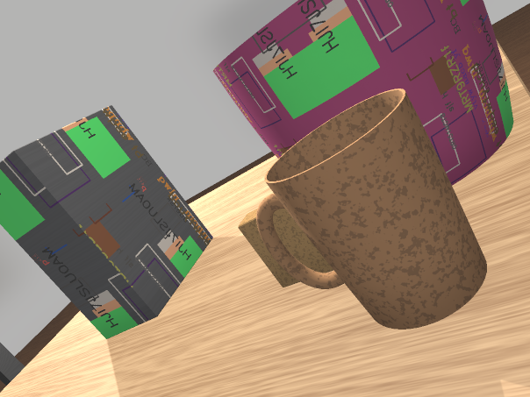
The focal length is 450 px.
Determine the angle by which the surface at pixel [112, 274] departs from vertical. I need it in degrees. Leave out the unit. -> 0
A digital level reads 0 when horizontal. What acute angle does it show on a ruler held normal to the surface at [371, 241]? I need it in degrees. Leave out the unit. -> 4
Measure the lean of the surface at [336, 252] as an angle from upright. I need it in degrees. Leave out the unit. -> 4
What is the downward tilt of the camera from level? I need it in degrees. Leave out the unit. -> 13
